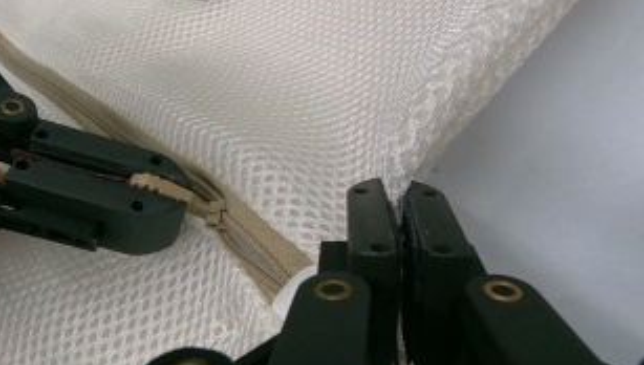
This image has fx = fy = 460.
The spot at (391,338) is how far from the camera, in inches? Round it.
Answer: 3 inches.
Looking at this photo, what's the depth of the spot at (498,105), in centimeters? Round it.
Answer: 15 centimeters.
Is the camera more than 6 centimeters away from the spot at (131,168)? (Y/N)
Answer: Y.
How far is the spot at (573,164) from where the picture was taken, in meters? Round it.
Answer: 0.13 meters.
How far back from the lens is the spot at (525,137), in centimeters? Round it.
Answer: 14 centimeters.
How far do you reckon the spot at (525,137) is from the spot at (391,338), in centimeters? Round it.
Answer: 9 centimeters.
